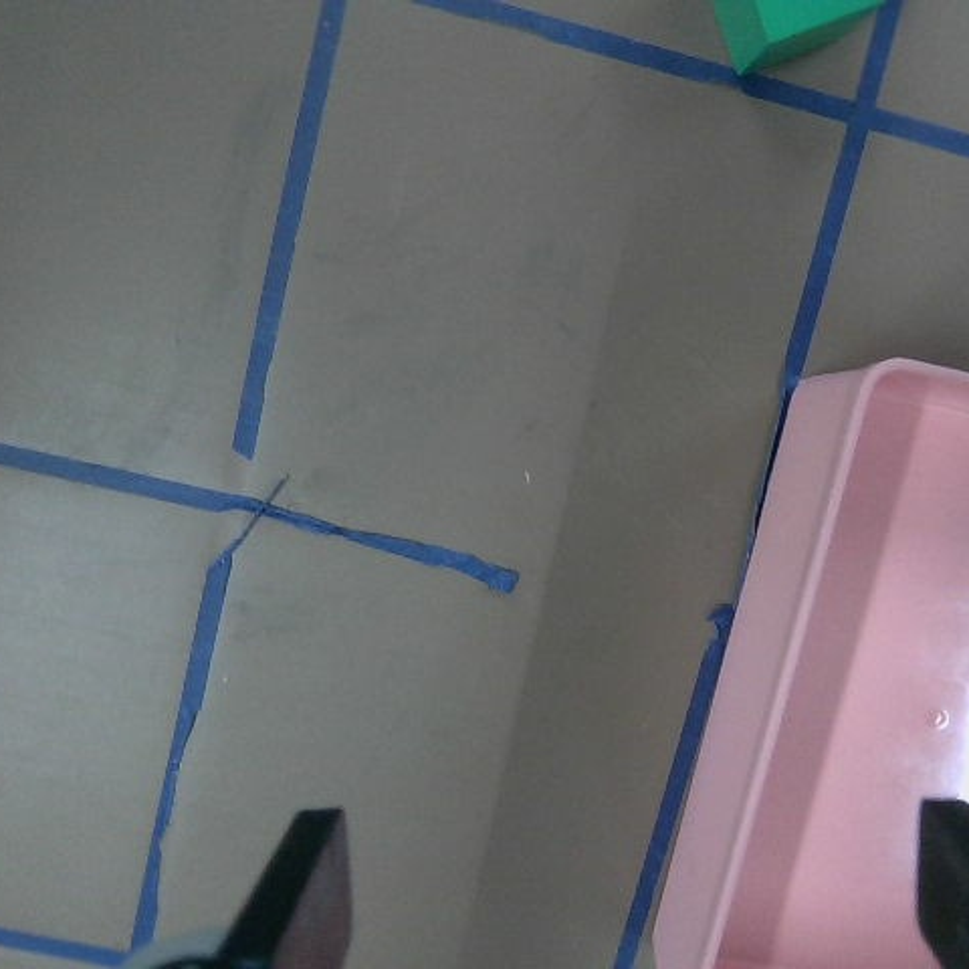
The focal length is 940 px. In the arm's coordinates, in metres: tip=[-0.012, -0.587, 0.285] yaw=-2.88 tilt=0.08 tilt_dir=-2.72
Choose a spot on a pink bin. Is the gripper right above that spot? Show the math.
Pink bin: at (967, 624)
Spot straight below the gripper: (541, 557)
Error right in the image ≈ 0.207 m
Error up in the image ≈ -0.040 m
Image right, in the arm's axes = (cos(yaw), sin(yaw)) = (cos(-2.88), sin(-2.88)) = (-0.966, -0.259)
Image up, in the arm's axes = (-sin(yaw), cos(yaw)) = (0.259, -0.966)
Move = error right · image right + error up · image up = 0.207 · (-0.966, -0.259) + (-0.040) · (0.259, -0.966) = (-0.210, -0.015) m
Target = tip + move = (-0.012, -0.587) + (-0.210, -0.015) = (-0.222, -0.602) m
Distance to move = √((-0.210)² + (-0.015)²) = 0.211 m
Lined up (within 0.02 m)? 0.211 ≥ 0.02, so no
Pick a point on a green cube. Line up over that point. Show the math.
Green cube: at (766, 31)
Spot straight below the gripper: (541, 557)
Error right in the image ≈ 0.090 m
Error up in the image ≈ 0.215 m
Image right, in the arm's axes = (cos(yaw), sin(yaw)) = (cos(-2.88), sin(-2.88)) = (-0.966, -0.259)
Image up, in the arm's axes = (-sin(yaw), cos(yaw)) = (0.259, -0.966)
Move = error right · image right + error up · image up = 0.090 · (-0.966, -0.259) + 0.215 · (0.259, -0.966) = (-0.031, -0.231) m
Target = tip + move = (-0.012, -0.587) + (-0.031, -0.231) = (-0.043, -0.818) m
Distance to move = √((-0.031)² + (-0.231)²) = 0.233 m
Lined up before moving (within 0.02 m)? 0.233 ≥ 0.02, so no
